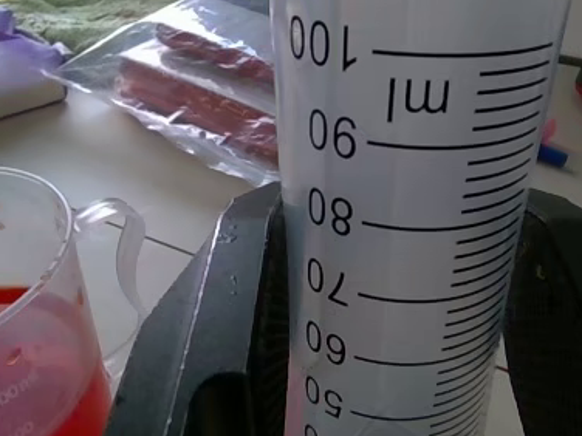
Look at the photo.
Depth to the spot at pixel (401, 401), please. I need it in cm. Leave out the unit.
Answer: 8.4
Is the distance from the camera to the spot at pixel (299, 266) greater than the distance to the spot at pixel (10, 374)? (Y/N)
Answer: N
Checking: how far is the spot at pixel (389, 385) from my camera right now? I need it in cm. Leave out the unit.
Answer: 8.3
